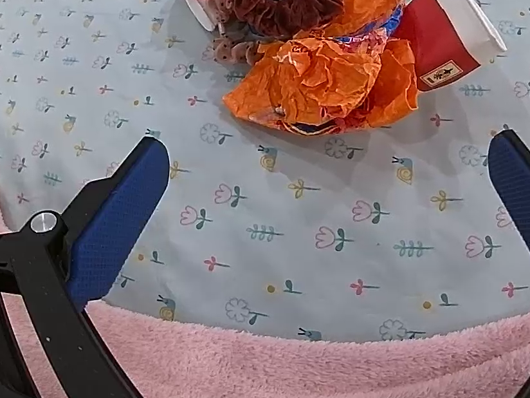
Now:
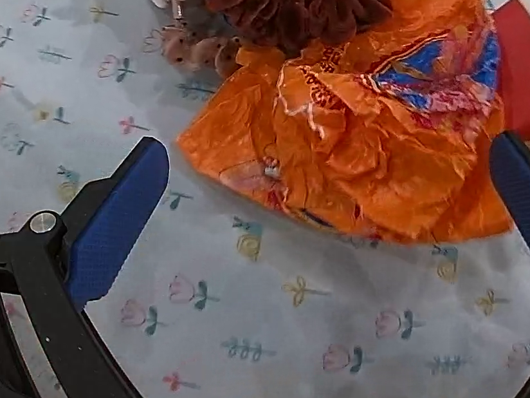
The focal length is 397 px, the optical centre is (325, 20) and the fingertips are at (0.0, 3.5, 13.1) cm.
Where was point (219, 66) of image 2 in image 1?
[248, 58]
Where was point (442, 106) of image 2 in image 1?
[357, 40]
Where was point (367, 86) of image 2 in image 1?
[319, 38]
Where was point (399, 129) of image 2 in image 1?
[334, 54]
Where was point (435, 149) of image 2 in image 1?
[354, 63]
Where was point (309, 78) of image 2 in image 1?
[292, 43]
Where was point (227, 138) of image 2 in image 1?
[254, 96]
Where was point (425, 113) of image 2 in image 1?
[347, 44]
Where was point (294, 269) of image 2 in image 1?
[297, 175]
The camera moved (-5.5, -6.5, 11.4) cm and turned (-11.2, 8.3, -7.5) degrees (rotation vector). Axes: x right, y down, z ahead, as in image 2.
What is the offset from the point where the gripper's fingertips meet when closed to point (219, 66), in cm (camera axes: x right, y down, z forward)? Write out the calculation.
Same point in image 1: (248, 58)
Lens distortion: small
Without the rotation = (248, 58) rotated by (11.2, -8.3, 7.5) degrees = (186, -35)
Disparity in y = -35 − 66 = -101 px
Pixels from centre = -35 − 20 = -55 px
Depth = (focal length × move down − pixels from centre × move ahead) / disparity = (397 × (-6.5) − (-55) × 11.4) / (-101) = (-2580.5 − (-627)) / (-101) = -1953.5 / (-101) = 19.3 cm
Right of the camera ≈ -5.3 cm
Down from the camera ≈ 2.3 cm
From the fingertips = (right, down, depth) − fingertips = (-5.3, 2.3, 19.3) − (0.0, 3.5, 13.1) = (-5.3, -1.2, 6.2) cm
If I closed now, would that point be between the fingertips? no
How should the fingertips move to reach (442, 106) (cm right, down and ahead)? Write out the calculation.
Same point in image 1: (357, 40)
Lens distortion: small
Without the rotation = (357, 40) rotated by (11.2, -8.3, 7.5) degrees = (302, -38)
Disparity in y = -38 − 106 = -144 px
Pixels from centre = -38 − 20 = -58 px
Depth = (focal length × move down − pixels from centre × move ahead) / disparity = (397 × (-6.5) − (-58) × 11.4) / (-144) = (-2580.5 − (-661.2)) / (-144) = -1919.3 / (-144) = 13.3 cm
Right of the camera ≈ 4.1 cm
Down from the camera ≈ 3.0 cm
From the fingertips = (right, down, depth) − fingertips = (4.1, 3.0, 13.3) − (0.0, 3.5, 13.1) = (4.1, -0.5, 0.2) cm
If I closed now, would that point be between the fingertips? maybe
